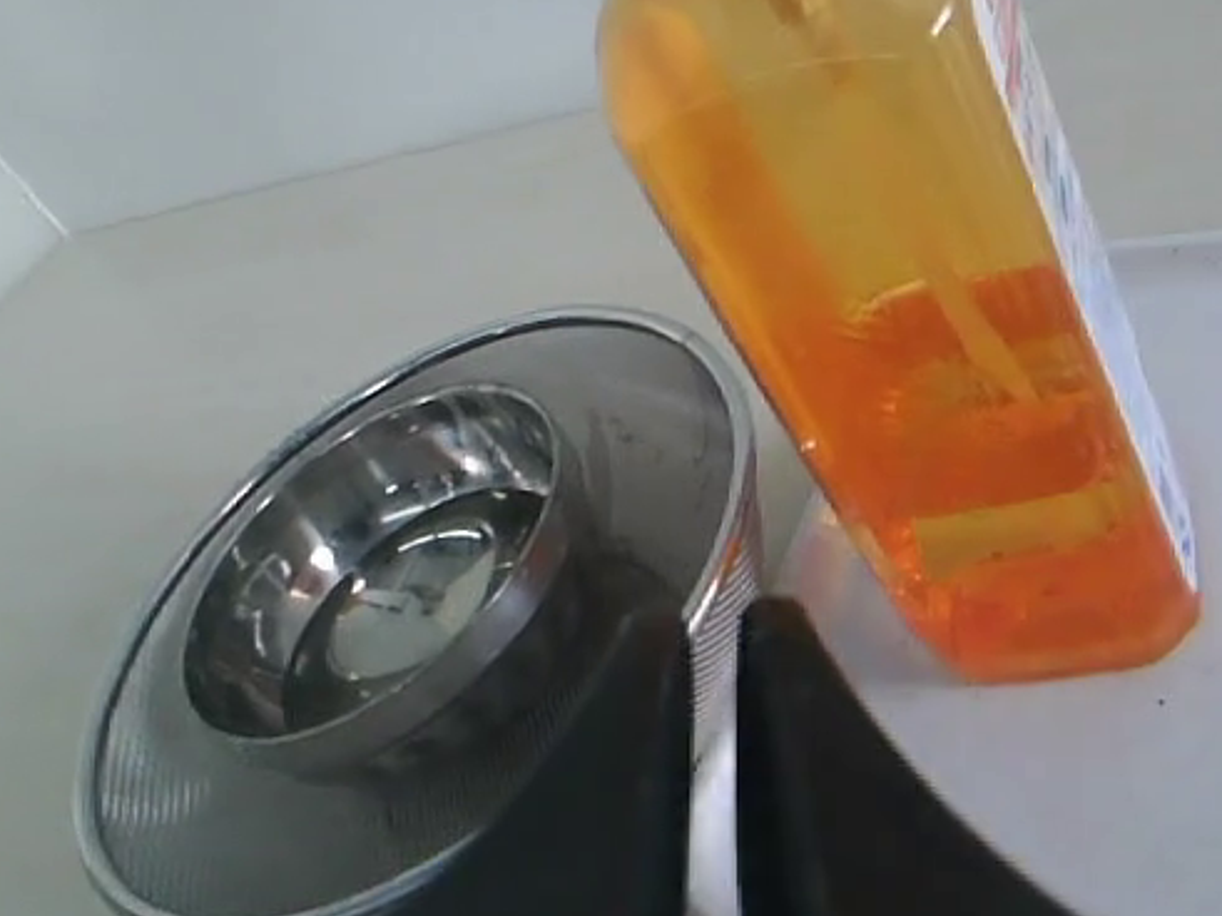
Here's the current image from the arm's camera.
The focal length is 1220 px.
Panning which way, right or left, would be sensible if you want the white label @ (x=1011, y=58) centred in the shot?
right

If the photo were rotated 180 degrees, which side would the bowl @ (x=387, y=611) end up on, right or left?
right

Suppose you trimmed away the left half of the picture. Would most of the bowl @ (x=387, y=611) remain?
no

